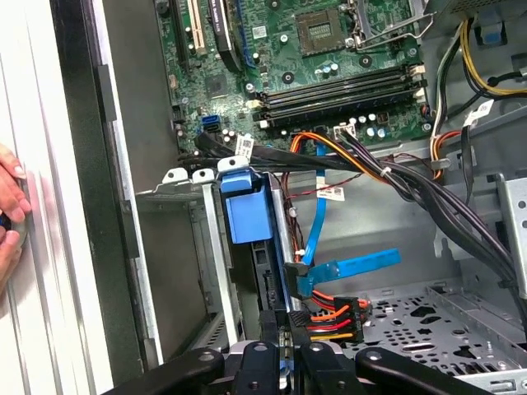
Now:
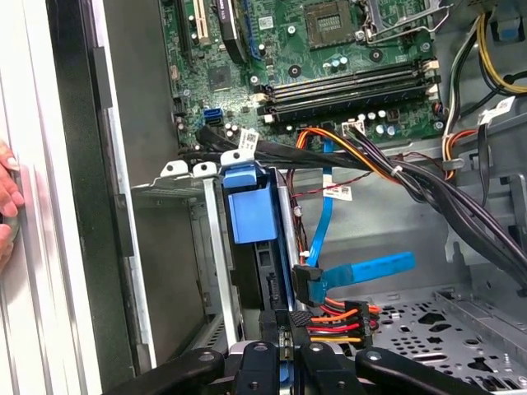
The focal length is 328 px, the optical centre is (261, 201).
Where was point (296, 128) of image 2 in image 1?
[290, 133]
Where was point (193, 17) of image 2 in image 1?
[189, 28]
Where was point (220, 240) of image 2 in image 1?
[219, 241]
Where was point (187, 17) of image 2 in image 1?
[184, 29]
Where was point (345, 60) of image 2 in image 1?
[336, 66]
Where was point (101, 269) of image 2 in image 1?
[110, 270]
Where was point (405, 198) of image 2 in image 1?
[396, 197]
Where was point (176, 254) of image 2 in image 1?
[178, 255]
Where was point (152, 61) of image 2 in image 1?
[152, 72]
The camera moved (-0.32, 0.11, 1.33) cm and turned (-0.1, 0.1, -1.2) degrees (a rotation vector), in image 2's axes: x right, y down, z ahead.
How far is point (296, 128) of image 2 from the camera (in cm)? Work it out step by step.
In image 1: (290, 133)
Lens distortion: small
With the camera's turn undone = (290, 133) rotated by (0.1, -0.1, 1.2) degrees = (291, 133)
Parallax in x = 291 - 296 = -5 px, too small to triangulate
Estimated depth: about 28.6 cm
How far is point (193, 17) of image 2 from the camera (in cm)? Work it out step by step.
In image 1: (189, 28)
Lens distortion: small
With the camera's turn undone = (189, 28) rotated by (0.1, -0.1, 1.2) degrees = (192, 26)
Parallax in y = 26 - 17 = 9 px, too small to triangulate
Estimated depth: about 30.6 cm
